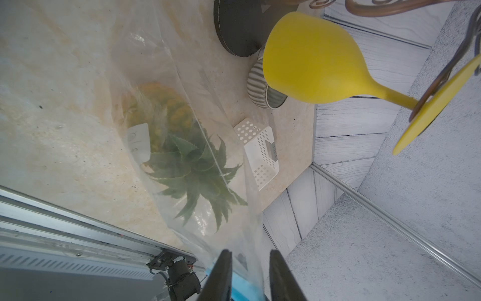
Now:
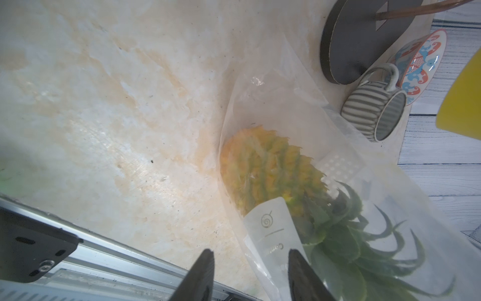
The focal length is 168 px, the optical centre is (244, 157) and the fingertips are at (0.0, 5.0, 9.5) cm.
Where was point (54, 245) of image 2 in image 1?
out of view
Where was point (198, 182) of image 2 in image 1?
[103, 134]
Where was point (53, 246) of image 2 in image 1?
out of view
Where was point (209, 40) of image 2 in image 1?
out of view
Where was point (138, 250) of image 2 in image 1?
[40, 199]
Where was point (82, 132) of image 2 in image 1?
out of view
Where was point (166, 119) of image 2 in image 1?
[51, 65]
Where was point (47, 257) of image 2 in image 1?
out of view
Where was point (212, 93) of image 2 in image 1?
[101, 45]
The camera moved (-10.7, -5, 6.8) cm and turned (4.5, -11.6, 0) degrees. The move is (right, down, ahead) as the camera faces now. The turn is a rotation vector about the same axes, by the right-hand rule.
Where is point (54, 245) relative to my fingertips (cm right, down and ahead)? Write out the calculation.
Match in image 1: out of view, so can't triangulate
Depth ≈ 19.8 cm
Right of the camera ≈ -22.5 cm
Down from the camera ≈ 9.6 cm
Offset = (right, down, depth) - fingertips = (-22.5, 9.6, 19.8) - (0.0, 5.0, 9.5) = (-22.5, 4.6, 10.3) cm
Between the fingers? no
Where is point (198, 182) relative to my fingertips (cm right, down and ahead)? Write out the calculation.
Match in image 1: (103, 134)
Lens distortion: small
Corrected for the turn = (103, 134) rotated by (-4.5, 11.6, 0) degrees = (154, 149)
Parallax in x = 154 - 198 = -44 px
Pixels from centre = 154 - 244 = -90 px
Depth = (focal length · move right - pixels from centre · move ahead) / parallax = (168 · (-10.7) - (-90) · 6.8) / (-44) = (-1797.6 - (-612)) / (-44) = -1185.6 / (-44) = 26.9 cm
Right of the camera ≈ -7.4 cm
Down from the camera ≈ 3.7 cm
Offset = (right, down, depth) - fingertips = (-7.4, 3.7, 26.9) - (0.0, 5.0, 9.5) = (-7.4, -1.3, 17.4) cm
Between the fingers? no
